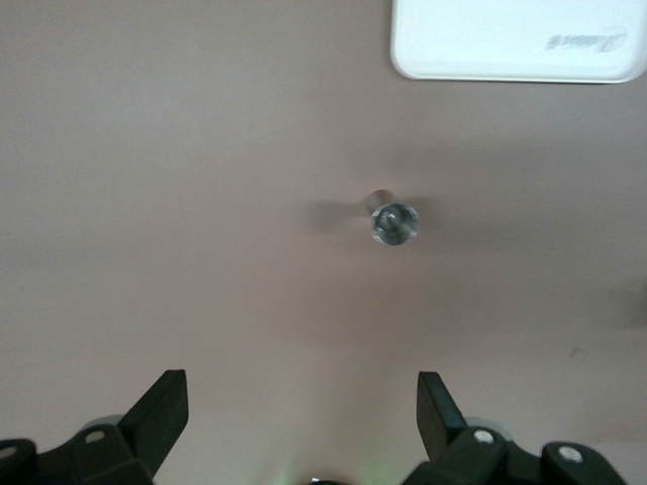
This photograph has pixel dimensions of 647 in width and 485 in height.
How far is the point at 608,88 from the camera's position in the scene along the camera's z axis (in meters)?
0.48

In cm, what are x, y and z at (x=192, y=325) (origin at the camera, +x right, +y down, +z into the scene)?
(-19.7, 11.6, 57.5)

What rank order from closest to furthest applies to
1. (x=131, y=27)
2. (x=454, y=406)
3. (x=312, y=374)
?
(x=454, y=406), (x=131, y=27), (x=312, y=374)

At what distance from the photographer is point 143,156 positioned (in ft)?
1.64

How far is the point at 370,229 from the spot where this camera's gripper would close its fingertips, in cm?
38.7

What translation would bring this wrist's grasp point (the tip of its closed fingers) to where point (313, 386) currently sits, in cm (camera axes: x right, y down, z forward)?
(-1.0, 15.6, 44.6)

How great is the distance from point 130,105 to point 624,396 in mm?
843

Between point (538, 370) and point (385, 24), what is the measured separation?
0.55 metres

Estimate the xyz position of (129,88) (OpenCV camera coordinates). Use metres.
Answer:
(-0.241, -0.194, 0.476)

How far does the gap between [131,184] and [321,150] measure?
0.25m

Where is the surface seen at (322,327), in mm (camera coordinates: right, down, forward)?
(-5, 120, 579)

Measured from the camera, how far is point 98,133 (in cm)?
49.2

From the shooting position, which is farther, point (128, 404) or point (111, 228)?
point (128, 404)

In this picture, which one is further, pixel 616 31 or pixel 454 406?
pixel 616 31

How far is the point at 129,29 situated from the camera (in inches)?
17.98

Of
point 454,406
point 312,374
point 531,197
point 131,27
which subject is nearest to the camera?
point 454,406

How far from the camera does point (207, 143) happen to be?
49.8cm

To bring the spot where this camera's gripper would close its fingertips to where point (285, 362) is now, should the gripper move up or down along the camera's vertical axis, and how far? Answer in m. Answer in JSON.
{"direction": "down", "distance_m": 0.114}

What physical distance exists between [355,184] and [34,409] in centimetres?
61.2

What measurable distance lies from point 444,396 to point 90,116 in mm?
533

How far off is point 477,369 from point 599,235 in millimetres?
260

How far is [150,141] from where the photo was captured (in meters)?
0.50

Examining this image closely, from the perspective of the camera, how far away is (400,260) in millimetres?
549

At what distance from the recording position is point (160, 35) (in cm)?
45.9

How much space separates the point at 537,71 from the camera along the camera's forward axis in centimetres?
47.4

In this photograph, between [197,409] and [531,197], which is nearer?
[531,197]

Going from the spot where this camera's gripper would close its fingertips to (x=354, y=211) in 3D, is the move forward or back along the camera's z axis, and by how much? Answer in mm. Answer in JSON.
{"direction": "forward", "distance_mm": 363}
